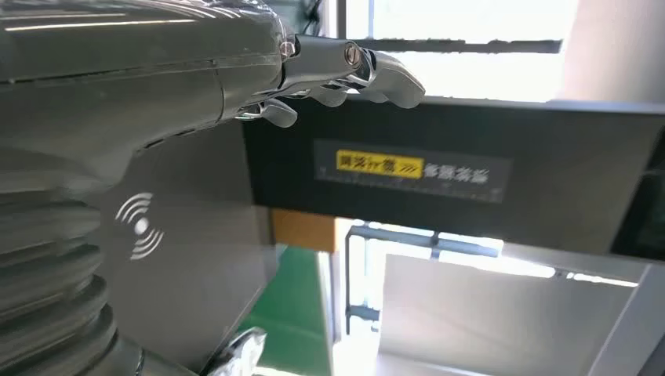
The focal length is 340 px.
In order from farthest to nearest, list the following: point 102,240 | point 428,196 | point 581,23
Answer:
point 581,23 → point 428,196 → point 102,240

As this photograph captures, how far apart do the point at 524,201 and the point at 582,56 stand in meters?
1.69

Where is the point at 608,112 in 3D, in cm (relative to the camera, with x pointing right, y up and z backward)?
(21.2, 5.6, -25.8)

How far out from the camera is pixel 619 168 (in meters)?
0.27

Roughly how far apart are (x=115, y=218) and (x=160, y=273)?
0.07 meters

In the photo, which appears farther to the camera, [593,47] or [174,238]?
[593,47]

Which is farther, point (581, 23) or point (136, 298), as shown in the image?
point (581, 23)

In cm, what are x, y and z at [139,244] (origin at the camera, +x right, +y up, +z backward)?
(-15.7, -4.8, -27.1)

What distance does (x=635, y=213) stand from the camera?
285 millimetres

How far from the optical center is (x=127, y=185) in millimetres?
255

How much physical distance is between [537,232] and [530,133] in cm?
9.9

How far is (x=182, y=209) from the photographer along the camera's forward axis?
0.32 meters

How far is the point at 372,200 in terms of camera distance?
1.160ft

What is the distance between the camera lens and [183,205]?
1.040 ft

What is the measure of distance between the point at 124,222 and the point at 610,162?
38.8 centimetres

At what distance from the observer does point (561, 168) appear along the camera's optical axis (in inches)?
11.22

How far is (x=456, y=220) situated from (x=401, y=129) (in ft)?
0.35

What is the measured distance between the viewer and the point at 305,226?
515 mm

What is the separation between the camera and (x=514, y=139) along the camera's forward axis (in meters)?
0.28

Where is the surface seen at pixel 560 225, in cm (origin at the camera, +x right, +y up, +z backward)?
(20.9, -3.7, -30.8)

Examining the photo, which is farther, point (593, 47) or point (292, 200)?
point (593, 47)

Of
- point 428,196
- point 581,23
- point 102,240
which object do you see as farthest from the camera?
point 581,23

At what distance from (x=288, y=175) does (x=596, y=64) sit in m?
1.79
